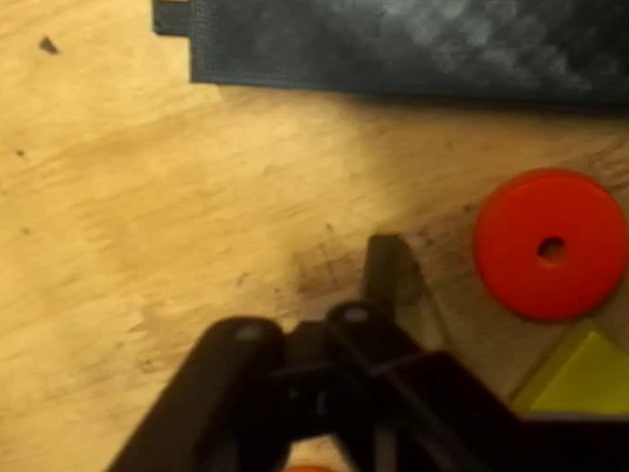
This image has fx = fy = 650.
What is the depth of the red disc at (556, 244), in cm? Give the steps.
Real span ≈ 3.6 cm
Endpoints: (473, 244), (628, 244)
Span in pixels = 628 - 473 = 155 px
Depth = focal length * real span / span in pixels = 650 * 3.6 / 155 = 15.1 cm
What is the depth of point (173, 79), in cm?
15.5
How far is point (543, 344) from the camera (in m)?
0.17
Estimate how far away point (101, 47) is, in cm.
15.3
